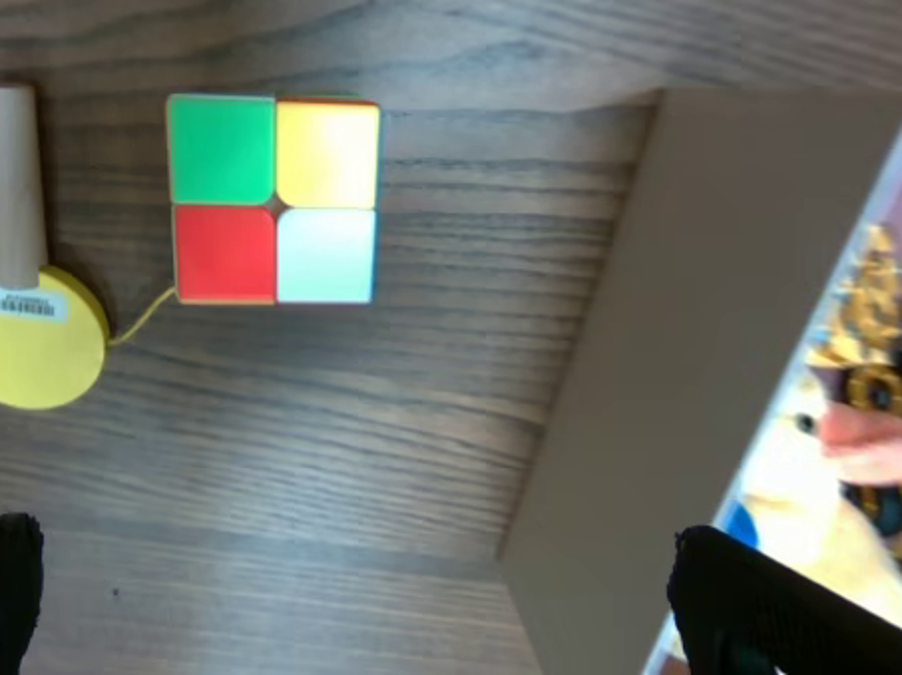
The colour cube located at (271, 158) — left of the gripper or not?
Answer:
yes
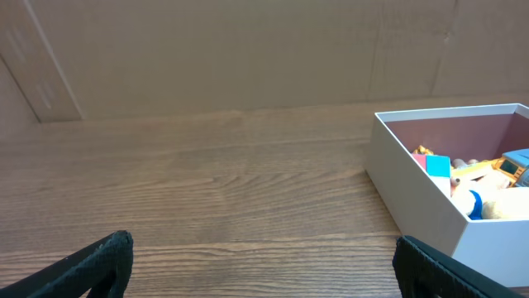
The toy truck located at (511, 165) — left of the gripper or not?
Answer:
no
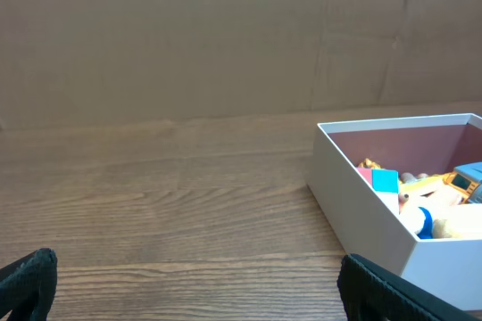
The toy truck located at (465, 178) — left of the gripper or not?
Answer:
no
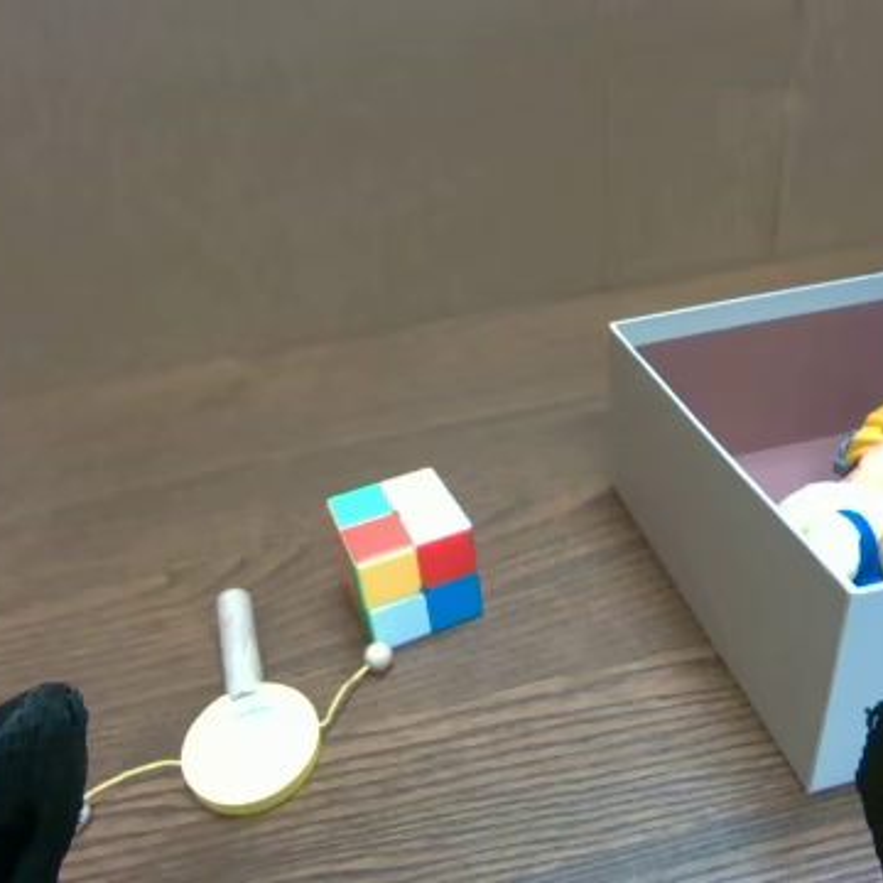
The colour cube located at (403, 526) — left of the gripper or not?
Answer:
yes
